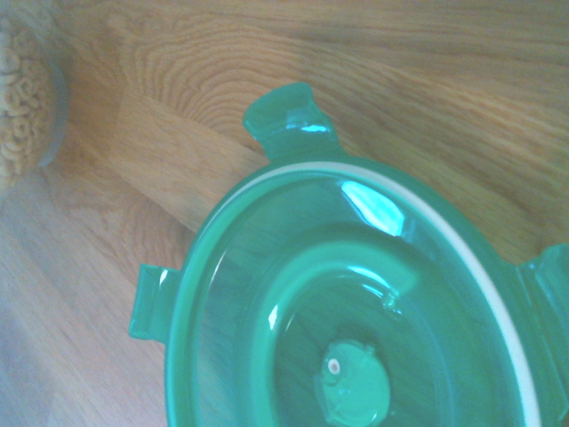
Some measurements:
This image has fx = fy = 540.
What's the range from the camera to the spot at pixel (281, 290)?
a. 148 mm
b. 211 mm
b.
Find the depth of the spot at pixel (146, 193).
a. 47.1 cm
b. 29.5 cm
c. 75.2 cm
b.
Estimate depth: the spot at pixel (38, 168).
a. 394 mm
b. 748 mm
a.
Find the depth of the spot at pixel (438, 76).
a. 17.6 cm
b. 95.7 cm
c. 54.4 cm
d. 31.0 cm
a.
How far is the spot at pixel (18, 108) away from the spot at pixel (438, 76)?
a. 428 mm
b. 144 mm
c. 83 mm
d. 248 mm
d.
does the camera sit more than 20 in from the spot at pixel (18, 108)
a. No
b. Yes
a.
